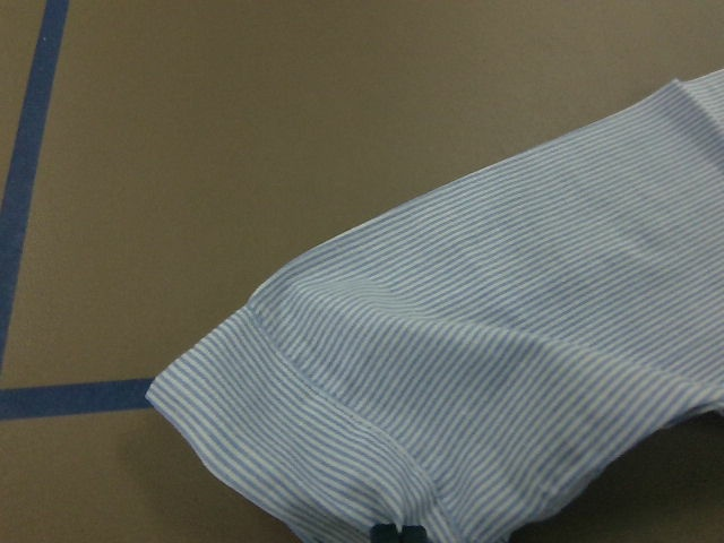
**camera to the spot at pixel (453,113) distance pls**
0.25m

**Camera-to-spot at pixel (190,302) range?**
0.19m

**Camera-to-spot at pixel (123,45) range?**
0.24m

